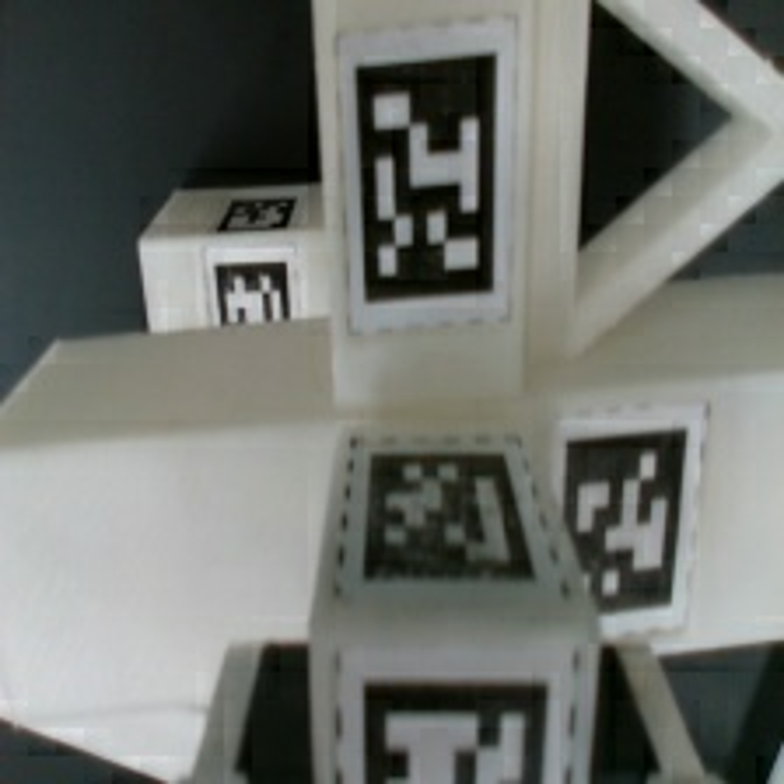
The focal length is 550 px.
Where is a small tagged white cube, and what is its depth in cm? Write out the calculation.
Pixel: (456, 631)
Endpoints: (313, 609), (593, 609)
Size in pixels = 593 − 313 = 280 px
Real size ≈ 2.9 cm
Depth = focal length × real size / size in pixels = 550 × 2.9 / 280 = 5.7 cm
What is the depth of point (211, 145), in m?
0.178
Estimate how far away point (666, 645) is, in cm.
10.4
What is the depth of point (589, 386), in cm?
9.4
